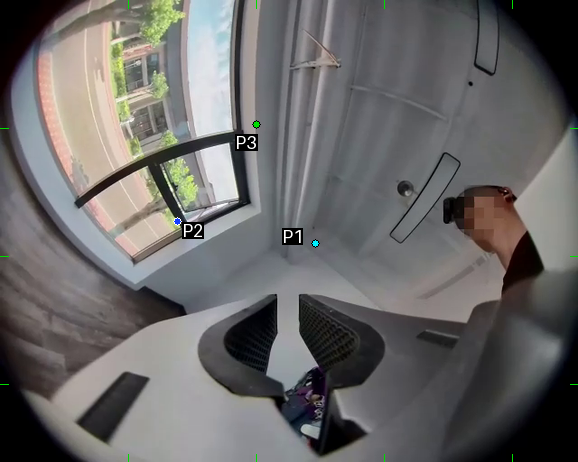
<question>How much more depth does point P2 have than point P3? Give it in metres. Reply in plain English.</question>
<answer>Point P2 is more remote from the camera than point P3 by 0.29 metres.</answer>
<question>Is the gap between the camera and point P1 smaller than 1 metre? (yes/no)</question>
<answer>no</answer>
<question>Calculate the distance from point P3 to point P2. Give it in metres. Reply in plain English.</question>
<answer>Straight-line distance, point P3 to point P2: 1.25 metres.</answer>
